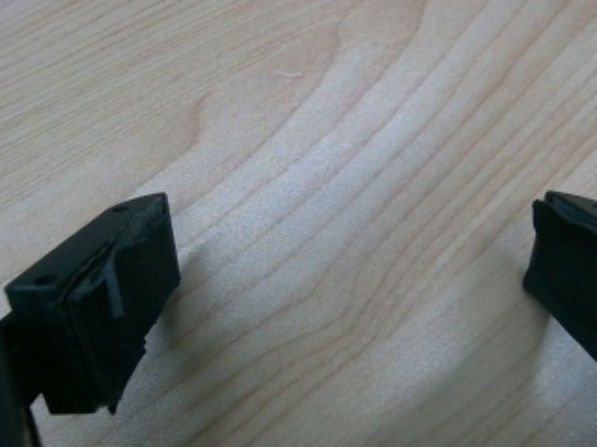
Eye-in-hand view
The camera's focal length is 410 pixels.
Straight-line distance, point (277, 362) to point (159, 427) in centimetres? 2.8 cm.
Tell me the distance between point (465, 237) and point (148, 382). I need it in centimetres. 8.2 cm.
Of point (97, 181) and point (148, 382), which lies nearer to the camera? Point (148, 382).
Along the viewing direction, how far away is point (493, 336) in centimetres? 9.0 cm.
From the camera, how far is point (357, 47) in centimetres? 12.8 cm.
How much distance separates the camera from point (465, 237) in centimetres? 10.0 cm.
